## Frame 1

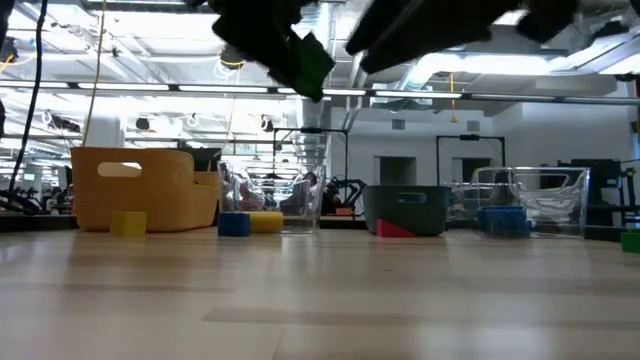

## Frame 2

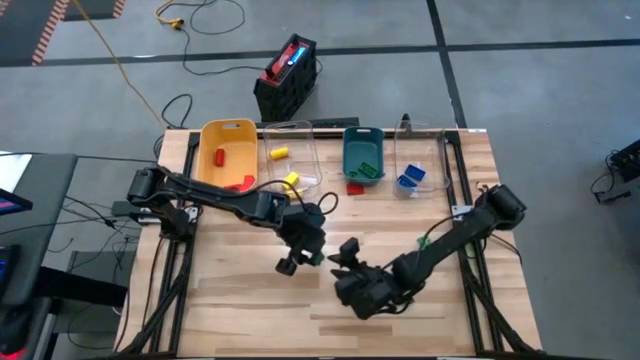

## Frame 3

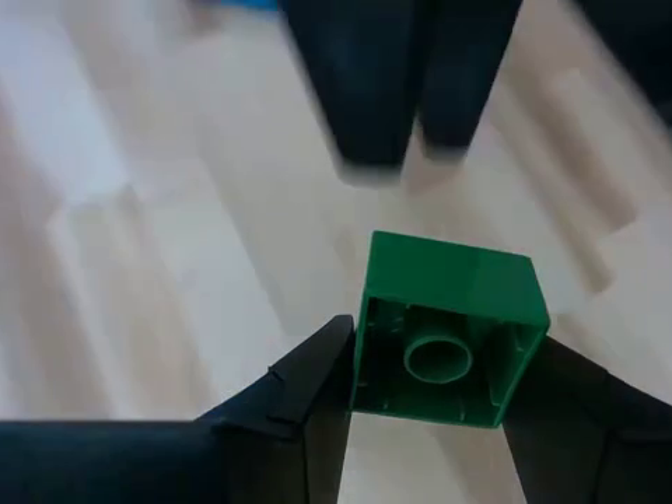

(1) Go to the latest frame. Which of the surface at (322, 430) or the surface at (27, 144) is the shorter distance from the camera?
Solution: The surface at (322, 430)
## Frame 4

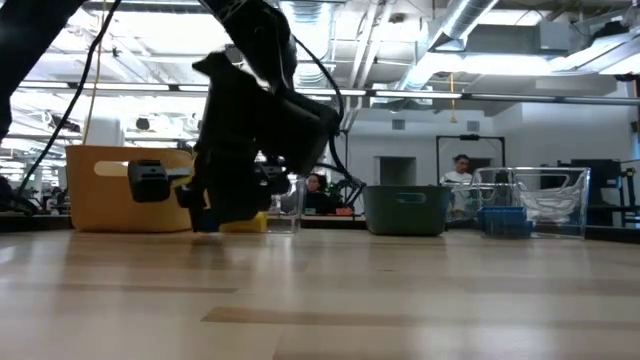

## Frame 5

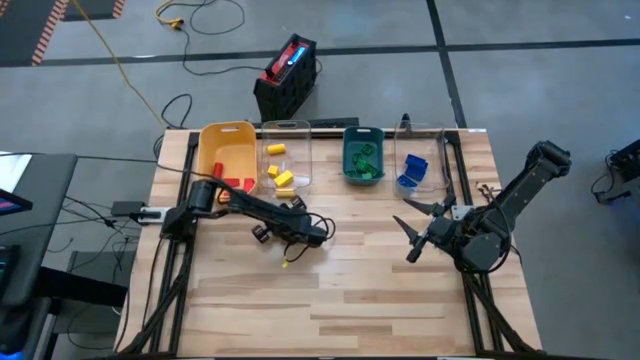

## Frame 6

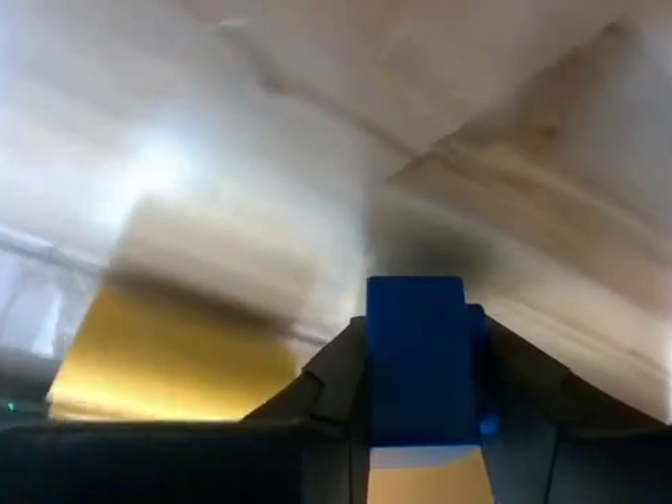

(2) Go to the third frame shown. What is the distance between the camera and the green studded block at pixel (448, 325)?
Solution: About 80 mm
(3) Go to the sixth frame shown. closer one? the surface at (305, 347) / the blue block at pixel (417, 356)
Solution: The blue block at pixel (417, 356)
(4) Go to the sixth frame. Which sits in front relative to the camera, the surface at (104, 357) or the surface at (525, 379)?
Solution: The surface at (525, 379)
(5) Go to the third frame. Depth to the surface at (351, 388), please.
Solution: About 89 mm
